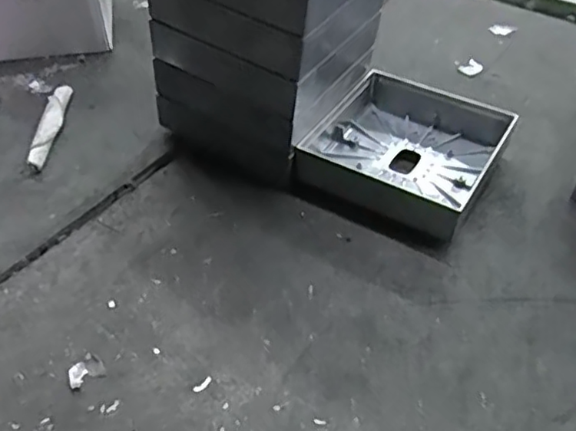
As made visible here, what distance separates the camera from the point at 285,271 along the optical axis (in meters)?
0.429

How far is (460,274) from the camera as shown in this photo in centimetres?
42.5

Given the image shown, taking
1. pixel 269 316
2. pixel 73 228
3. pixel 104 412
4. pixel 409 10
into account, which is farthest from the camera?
pixel 409 10

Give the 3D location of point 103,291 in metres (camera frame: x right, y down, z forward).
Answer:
(-0.127, 0.052, 0.413)

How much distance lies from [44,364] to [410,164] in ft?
1.018

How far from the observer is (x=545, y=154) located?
52.7 cm

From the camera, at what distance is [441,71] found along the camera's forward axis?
61.7cm

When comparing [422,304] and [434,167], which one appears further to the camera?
[434,167]

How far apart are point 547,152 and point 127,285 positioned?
0.370 meters

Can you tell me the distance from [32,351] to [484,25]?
1.880 feet

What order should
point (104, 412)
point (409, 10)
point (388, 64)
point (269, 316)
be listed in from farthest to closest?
point (409, 10) > point (388, 64) > point (269, 316) > point (104, 412)

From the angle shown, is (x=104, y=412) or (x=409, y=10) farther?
(x=409, y=10)

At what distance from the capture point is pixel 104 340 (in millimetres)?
386

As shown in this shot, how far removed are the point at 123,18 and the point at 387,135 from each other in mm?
345

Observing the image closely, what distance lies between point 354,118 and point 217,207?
0.157 metres

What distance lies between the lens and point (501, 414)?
1.146 ft

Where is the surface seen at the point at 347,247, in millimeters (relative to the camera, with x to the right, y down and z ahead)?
(44, 23, 443)

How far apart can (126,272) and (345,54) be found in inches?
9.04

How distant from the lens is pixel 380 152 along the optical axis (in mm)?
505

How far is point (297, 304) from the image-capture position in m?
0.407

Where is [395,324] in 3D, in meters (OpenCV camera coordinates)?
(0.070, 0.071, 0.395)

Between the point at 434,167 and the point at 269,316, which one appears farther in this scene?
the point at 434,167

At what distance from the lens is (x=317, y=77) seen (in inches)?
17.15
